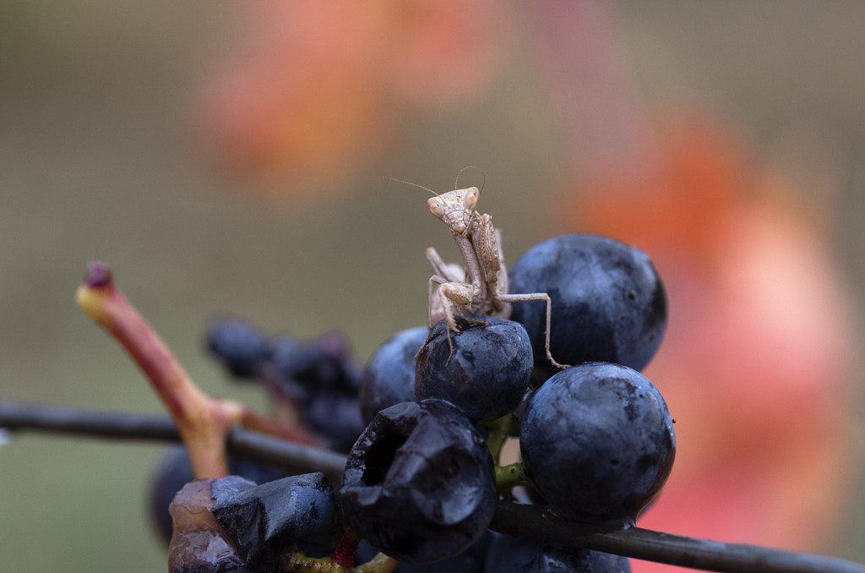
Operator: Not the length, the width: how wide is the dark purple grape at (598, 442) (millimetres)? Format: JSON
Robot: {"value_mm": 12}
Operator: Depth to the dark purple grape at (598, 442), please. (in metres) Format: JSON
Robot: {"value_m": 0.067}
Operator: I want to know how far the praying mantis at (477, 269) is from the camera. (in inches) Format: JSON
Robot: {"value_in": 3.3}
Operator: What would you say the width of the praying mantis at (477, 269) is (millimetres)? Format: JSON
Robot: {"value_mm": 8}
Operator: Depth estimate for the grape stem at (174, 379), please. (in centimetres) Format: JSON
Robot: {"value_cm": 9.5}
